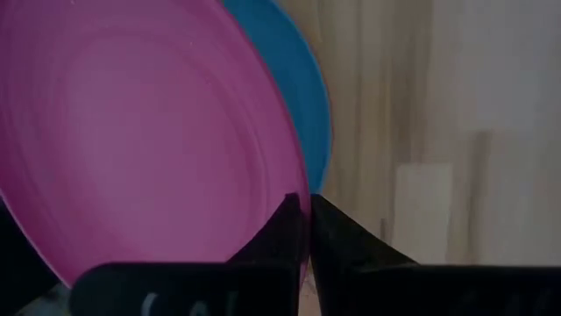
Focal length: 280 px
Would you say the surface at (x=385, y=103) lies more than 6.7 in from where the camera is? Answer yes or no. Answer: yes
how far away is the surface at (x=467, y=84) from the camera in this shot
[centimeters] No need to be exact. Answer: 21 cm
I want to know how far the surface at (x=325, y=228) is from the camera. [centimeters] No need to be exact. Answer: 8 cm
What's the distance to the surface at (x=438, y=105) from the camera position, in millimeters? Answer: 217 mm
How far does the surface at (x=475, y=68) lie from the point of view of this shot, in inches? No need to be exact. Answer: 8 in
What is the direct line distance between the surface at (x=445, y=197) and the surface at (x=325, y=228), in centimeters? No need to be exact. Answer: 20 cm
